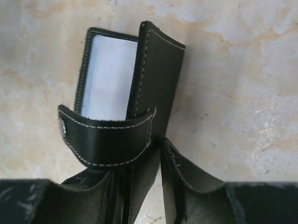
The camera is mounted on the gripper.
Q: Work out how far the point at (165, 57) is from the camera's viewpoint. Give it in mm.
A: around 120 millimetres
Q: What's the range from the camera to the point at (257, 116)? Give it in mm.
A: around 145 millimetres
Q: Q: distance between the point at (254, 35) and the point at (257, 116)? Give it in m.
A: around 0.057 metres
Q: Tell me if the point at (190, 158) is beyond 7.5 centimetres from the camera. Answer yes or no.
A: yes
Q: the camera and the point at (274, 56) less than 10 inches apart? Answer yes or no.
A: yes
